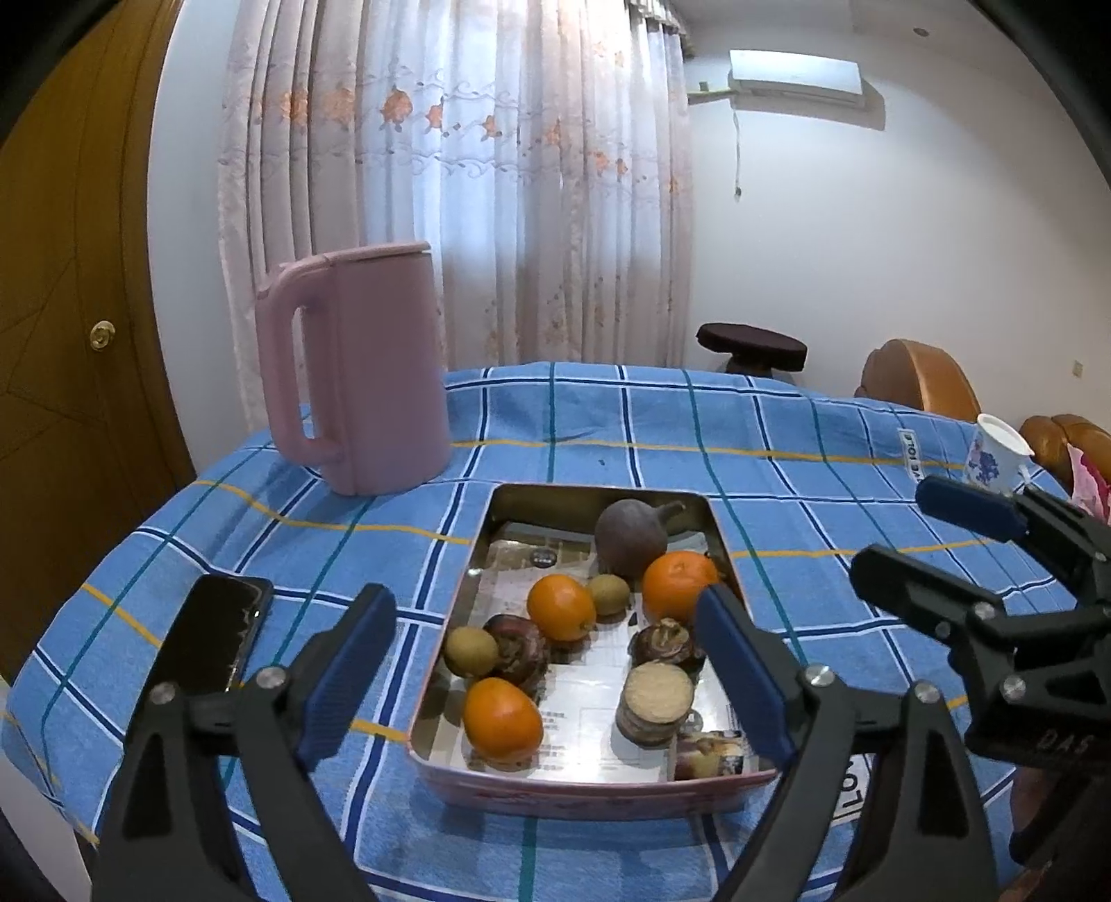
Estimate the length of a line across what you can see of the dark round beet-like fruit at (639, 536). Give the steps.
Real size ≈ 4.7 cm
Edges: (597, 520), (667, 547)
Size in pixels = sqrt((667 - 597)^2 + (547 - 520)^2) = 75 px
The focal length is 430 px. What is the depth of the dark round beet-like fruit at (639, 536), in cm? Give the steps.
Distance = focal length * real size / size in pixels = 430 * 4.7 / 75 = 26.9 cm
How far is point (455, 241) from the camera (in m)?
1.081
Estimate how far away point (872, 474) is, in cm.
38.1
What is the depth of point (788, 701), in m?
0.063
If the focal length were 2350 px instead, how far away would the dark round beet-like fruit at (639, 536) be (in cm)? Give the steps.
Distance = focal length * real size / size in pixels = 2350 * 4.7 / 75 = 147.3 cm
